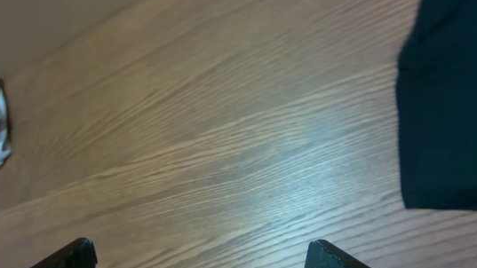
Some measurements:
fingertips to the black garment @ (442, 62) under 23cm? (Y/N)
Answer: N
